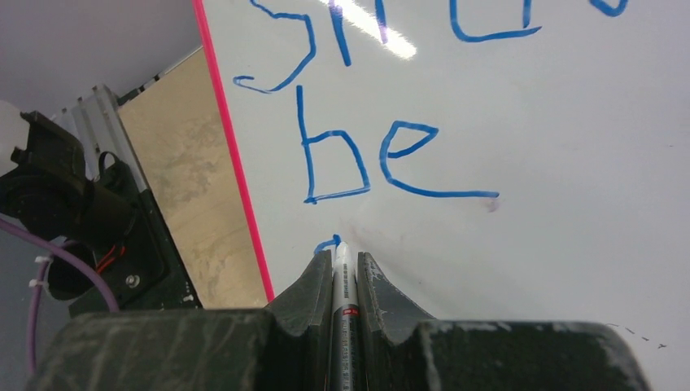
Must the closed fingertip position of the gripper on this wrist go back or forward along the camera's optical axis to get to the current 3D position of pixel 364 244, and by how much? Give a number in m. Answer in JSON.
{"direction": "forward", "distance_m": 0.072}

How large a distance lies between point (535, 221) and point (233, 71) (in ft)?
0.63

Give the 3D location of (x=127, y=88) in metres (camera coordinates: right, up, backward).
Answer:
(-0.378, 0.188, -0.587)

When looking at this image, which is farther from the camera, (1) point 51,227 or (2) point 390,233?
(1) point 51,227

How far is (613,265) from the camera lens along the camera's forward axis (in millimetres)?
197

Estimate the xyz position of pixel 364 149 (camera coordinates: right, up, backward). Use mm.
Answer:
(7, 29, -202)

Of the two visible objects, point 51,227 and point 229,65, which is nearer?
point 229,65

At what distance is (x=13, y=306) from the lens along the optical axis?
0.41m

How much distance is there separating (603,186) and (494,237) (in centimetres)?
6.1

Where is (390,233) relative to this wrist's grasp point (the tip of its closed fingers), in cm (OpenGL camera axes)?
(2.5, 0.6, -6.7)

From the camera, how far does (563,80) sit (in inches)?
6.81

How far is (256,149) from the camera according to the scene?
213 mm

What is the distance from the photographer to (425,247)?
0.21 meters

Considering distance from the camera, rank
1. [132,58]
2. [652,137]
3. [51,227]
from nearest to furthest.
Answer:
[652,137]
[51,227]
[132,58]

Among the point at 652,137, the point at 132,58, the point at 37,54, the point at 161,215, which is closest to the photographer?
the point at 652,137

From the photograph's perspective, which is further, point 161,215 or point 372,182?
point 161,215

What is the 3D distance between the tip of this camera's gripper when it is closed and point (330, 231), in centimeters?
7.5

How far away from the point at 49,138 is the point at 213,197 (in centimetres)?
15.4

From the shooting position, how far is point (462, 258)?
21.2cm

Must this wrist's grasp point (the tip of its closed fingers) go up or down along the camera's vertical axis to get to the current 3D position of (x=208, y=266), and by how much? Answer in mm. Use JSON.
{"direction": "down", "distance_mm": 43}

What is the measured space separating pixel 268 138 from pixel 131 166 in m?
0.35

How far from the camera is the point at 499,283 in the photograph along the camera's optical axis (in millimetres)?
213

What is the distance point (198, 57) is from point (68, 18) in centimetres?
17.0

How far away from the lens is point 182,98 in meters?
0.50

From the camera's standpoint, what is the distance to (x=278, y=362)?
0.04m

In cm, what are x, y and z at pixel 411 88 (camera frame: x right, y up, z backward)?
(3.1, 5.9, -18.7)

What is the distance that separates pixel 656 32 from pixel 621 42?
0.046 feet
